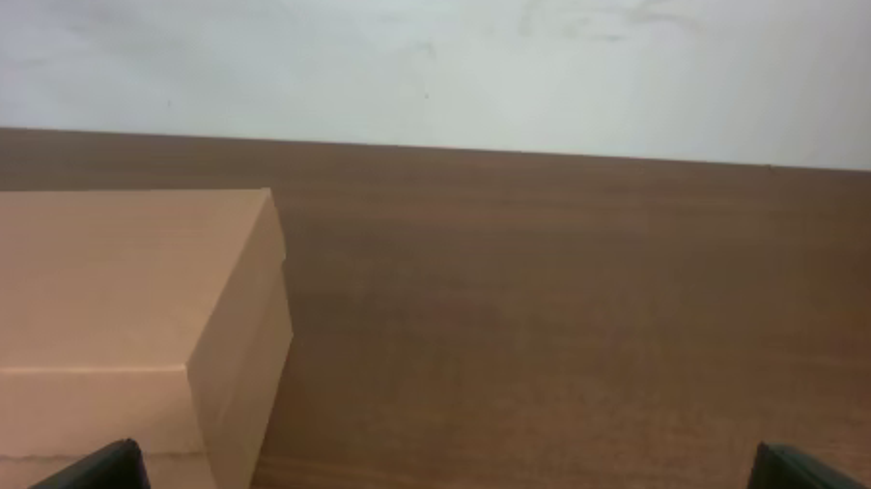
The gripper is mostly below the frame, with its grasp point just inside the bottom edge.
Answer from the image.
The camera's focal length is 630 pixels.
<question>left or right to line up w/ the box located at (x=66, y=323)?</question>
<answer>left</answer>
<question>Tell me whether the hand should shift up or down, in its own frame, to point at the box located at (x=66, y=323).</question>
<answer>down</answer>
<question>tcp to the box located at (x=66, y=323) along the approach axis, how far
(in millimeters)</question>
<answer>124</answer>
